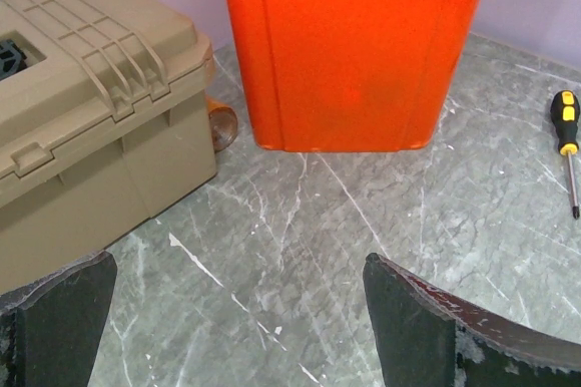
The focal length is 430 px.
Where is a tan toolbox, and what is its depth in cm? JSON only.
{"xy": [13, 181], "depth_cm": 34.3}
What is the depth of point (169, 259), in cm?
48.7
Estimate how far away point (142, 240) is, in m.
0.508
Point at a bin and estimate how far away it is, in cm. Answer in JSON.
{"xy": [349, 33], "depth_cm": 43.0}
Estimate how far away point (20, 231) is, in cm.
40.0
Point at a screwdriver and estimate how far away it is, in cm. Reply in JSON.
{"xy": [564, 103], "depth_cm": 54.2}
